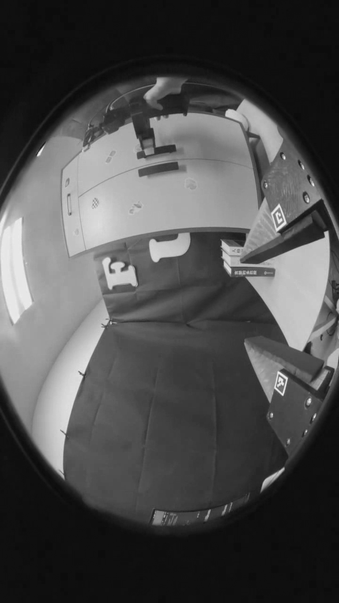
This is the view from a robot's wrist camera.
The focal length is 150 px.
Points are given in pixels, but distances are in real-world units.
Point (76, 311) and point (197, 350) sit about 253.6 cm from each other.
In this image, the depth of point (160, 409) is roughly 69.4 cm.
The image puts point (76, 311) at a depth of 225.9 cm.
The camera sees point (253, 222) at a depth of 43.6 cm.
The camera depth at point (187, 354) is 101.9 cm.
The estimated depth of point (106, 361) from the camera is 105.2 cm.
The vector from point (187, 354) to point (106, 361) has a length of 74.2 cm.
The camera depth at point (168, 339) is 117.8 cm.
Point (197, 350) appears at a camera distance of 103.7 cm.
